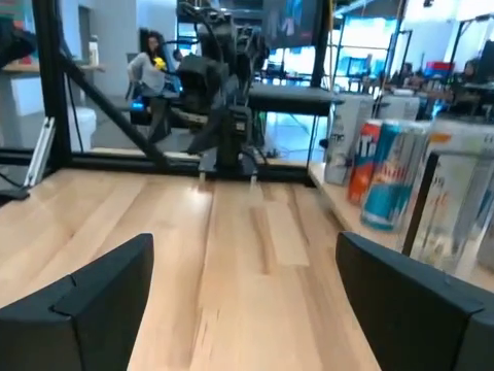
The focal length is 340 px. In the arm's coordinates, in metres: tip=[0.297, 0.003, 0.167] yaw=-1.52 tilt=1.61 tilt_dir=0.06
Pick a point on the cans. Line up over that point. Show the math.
Cans: at (395, 170)
Going straight down, the gripper lands: below the picture
Gap right in the picture ≈ 0.205 m
Gap up in the picture ≈ 0.284 m
Picture right, in the arm's axes = (cos(yaw), sin(yaw)) = (cos(-1.52), sin(-1.52)) = (0.051, -0.999)
Picture up, in the arm's axes = (-sin(yaw), cos(yaw)) = (0.999, 0.051)
Move = gap right × picture right + gap up × picture up = 0.205 × (0.051, -0.999) + 0.284 × (0.999, 0.051) = (0.294, -0.190) m
New position = tip + move = (0.297, 0.003) + (0.294, -0.190) = (0.591, -0.187) m
Length of the move = √(0.294² + (-0.190)²) = 0.350 m
Lined up before the move (within 0.02 m)? 0.350 ≥ 0.02, so no
